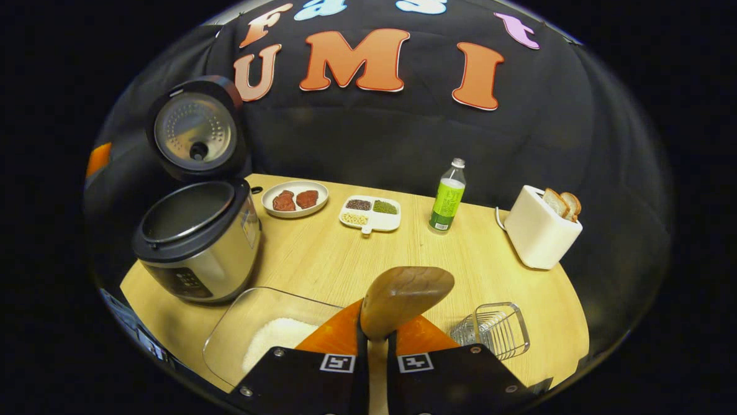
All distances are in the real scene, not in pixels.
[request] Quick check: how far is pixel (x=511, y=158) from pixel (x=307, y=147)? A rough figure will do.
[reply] 74 centimetres
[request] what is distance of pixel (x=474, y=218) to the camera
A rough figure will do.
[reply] 54 centimetres
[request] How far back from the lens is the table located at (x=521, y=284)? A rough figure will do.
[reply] 30 centimetres
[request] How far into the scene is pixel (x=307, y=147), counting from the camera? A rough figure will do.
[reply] 68 centimetres
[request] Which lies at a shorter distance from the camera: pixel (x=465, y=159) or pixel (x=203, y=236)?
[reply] pixel (x=203, y=236)
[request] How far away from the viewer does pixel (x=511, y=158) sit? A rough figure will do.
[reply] 54 centimetres
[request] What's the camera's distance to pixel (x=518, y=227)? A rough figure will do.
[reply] 41 centimetres
